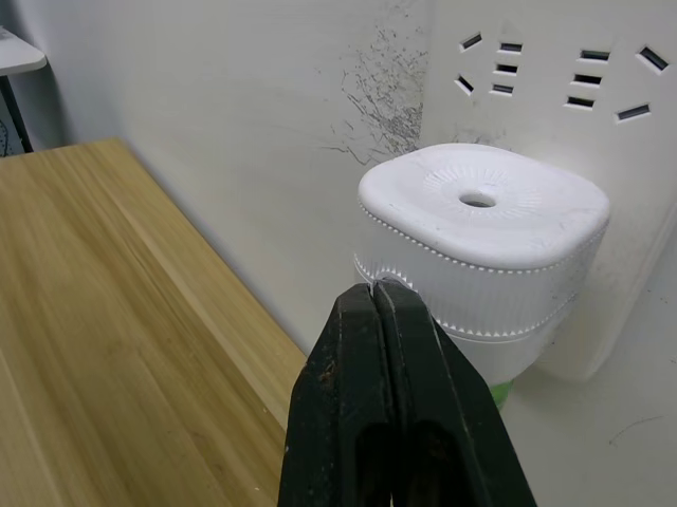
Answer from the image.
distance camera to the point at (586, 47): 10.8 centimeters
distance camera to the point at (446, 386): 6.3 centimeters
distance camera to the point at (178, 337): 36.3 centimeters
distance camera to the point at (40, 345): 34.0 centimeters
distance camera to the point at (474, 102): 13.6 centimeters
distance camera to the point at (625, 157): 11.0 centimeters
